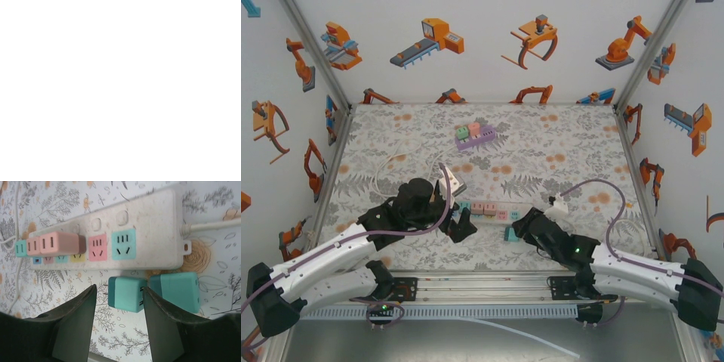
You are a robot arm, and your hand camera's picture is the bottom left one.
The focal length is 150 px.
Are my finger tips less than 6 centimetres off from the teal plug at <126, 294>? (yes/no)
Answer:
Yes.
